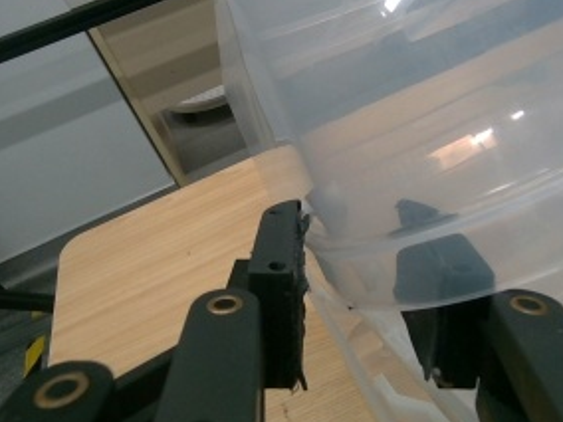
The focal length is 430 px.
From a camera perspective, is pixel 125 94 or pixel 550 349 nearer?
pixel 550 349

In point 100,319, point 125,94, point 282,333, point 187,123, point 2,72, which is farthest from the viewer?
point 187,123

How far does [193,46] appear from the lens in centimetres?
134.3

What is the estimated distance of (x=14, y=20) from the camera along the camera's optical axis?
1.143 metres

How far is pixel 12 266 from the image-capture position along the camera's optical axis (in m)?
1.473

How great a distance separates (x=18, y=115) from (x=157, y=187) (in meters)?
0.450

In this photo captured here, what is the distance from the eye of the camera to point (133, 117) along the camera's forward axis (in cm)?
136.6

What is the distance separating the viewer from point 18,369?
118.8cm

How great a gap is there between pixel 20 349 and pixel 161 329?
1.123 metres

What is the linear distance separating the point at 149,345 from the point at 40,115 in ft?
3.792

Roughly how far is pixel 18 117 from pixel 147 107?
1.156ft

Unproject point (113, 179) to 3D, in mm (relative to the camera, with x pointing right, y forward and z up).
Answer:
(-547, 1444, 104)

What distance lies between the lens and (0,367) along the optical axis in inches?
47.84

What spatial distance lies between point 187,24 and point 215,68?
15.4 cm

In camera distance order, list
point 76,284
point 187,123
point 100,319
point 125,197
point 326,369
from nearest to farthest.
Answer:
point 326,369 < point 100,319 < point 76,284 < point 125,197 < point 187,123

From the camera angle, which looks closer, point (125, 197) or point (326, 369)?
point (326, 369)

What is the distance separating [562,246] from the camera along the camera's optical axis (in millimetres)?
74

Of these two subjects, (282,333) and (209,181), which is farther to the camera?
(209,181)

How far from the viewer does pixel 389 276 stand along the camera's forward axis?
0.081 meters

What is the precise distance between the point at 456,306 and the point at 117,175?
1.484 m

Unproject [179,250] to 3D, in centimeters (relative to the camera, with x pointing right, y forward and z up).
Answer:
(-9.8, 42.4, -3.9)

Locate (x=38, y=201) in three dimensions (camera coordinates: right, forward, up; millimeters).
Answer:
(-764, 1399, 31)

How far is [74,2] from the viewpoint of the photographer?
116.2 cm
